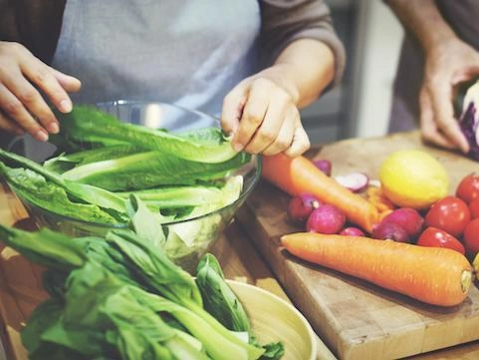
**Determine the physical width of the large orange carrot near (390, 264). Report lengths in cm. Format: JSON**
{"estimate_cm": 4.6}

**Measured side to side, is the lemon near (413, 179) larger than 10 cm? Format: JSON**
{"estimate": false}

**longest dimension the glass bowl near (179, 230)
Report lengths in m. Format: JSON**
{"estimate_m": 0.248}

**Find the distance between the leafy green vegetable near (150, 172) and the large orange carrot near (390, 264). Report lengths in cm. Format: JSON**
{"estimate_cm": 27.6}

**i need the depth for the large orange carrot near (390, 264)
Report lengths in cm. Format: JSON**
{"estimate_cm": 119.7}

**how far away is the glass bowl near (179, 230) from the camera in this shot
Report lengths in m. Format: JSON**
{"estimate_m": 1.143}

